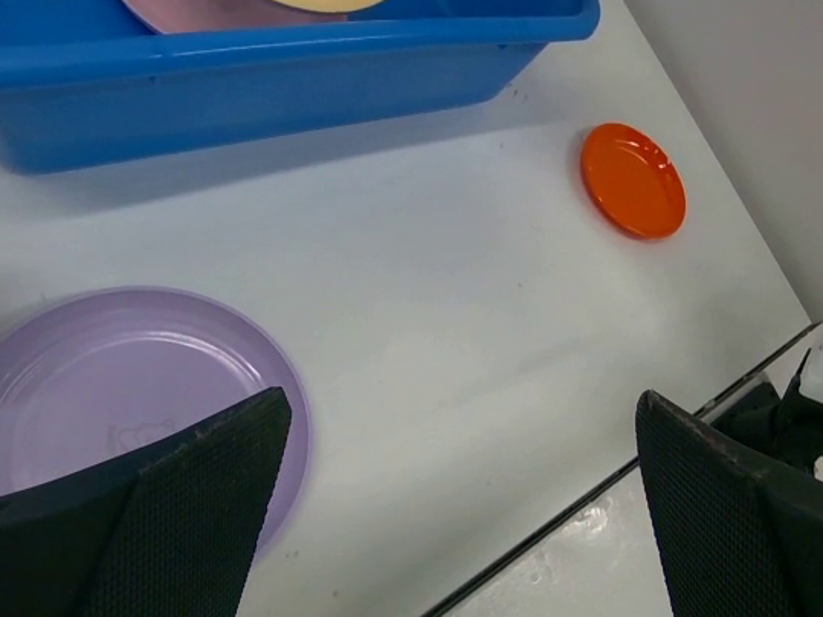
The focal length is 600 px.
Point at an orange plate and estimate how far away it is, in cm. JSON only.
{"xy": [632, 180], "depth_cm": 69.8}
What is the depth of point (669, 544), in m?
0.120
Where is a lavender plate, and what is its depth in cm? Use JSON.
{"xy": [113, 370], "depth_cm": 38.0}
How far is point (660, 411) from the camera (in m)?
0.127
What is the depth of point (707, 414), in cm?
62.9
